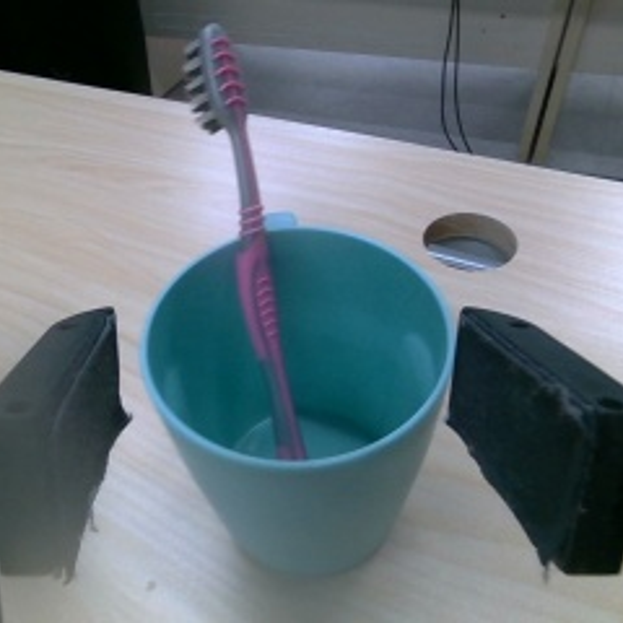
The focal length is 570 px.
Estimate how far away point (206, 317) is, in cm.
19.3
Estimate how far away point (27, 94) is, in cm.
53.8
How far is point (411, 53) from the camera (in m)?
1.348
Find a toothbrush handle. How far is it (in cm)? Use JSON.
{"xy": [255, 279], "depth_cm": 18.5}
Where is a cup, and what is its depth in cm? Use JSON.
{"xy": [310, 512], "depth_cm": 15.0}
